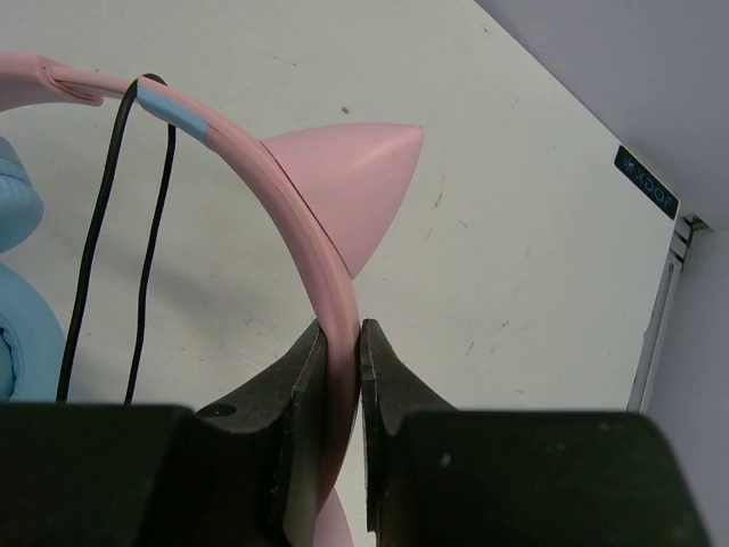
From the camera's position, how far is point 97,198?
0.288 metres

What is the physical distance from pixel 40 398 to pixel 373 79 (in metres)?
0.344

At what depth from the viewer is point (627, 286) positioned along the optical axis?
467 millimetres

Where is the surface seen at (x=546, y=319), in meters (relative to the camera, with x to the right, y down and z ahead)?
(0.169, 0.037, 0.415)

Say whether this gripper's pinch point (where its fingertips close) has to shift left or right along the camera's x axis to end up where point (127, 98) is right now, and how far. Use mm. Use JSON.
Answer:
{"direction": "left", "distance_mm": 61}

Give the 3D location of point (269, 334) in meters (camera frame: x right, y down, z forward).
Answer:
(-0.067, 0.038, 0.314)

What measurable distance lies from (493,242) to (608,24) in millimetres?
247

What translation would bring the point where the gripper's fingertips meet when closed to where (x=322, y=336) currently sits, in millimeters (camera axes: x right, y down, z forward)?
(-6, -1, -23)

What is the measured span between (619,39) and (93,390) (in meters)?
0.542

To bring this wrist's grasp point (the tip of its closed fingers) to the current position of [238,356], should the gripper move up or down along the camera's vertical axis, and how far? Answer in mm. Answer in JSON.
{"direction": "down", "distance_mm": 35}

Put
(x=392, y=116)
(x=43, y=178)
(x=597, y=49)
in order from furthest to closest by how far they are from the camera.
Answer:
(x=597, y=49) > (x=392, y=116) > (x=43, y=178)

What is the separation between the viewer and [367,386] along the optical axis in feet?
0.301

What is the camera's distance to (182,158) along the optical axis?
1.033 ft

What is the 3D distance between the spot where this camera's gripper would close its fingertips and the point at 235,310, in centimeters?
18.0

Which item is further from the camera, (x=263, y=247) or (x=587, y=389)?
(x=587, y=389)

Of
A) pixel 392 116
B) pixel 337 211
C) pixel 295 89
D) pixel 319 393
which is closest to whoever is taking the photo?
pixel 319 393

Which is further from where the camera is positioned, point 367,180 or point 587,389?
point 587,389

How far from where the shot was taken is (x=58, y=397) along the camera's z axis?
0.170m

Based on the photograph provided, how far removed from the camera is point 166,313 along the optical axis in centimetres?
29.1

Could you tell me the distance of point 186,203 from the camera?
12.20 inches

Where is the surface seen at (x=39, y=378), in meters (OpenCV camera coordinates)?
(-0.117, 0.035, 0.159)

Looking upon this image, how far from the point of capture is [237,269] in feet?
1.033

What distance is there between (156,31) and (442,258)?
28.1 centimetres

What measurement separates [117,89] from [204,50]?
247 millimetres

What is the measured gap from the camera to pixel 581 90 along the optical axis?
496 millimetres

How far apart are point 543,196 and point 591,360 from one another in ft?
0.548
